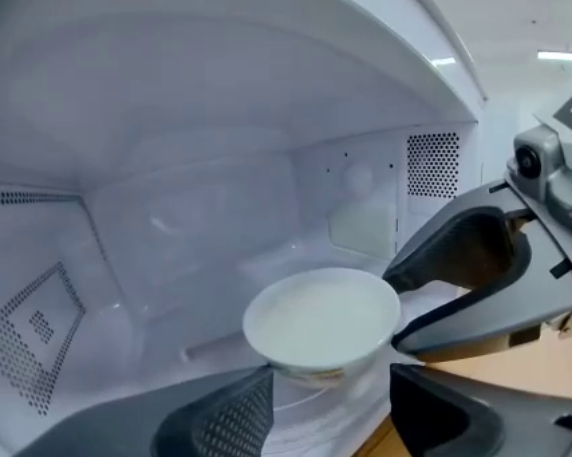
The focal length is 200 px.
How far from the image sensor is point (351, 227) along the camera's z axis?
0.814 feet

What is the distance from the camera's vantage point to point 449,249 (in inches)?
4.35

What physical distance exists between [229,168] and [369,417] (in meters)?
0.318

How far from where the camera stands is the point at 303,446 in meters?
0.076

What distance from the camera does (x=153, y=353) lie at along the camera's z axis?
0.552 ft

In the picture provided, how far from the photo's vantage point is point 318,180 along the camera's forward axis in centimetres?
28.7

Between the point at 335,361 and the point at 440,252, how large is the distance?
103mm

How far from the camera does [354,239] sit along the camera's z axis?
0.248m

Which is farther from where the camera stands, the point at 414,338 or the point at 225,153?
the point at 225,153

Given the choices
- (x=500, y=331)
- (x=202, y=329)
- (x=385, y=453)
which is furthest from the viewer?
(x=202, y=329)

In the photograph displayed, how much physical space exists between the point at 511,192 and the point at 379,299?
110mm

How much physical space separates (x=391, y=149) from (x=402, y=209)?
0.061 m

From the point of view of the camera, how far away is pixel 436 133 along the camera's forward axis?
14.0 cm

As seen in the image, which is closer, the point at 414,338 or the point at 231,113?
the point at 414,338

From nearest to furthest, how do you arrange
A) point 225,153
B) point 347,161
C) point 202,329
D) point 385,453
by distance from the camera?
point 385,453
point 202,329
point 347,161
point 225,153

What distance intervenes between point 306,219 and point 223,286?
0.540 feet

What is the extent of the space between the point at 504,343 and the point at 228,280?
303mm

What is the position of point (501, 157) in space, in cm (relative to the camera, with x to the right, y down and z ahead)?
(18.8, -7.9, 12.1)

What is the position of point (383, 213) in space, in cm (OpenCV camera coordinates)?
(10.3, -1.9, 20.2)

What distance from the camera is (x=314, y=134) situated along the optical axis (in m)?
0.252

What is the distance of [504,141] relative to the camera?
11.6cm

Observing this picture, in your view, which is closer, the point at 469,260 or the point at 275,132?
the point at 469,260

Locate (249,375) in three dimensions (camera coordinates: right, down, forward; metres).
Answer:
(-0.018, 0.060, 0.072)
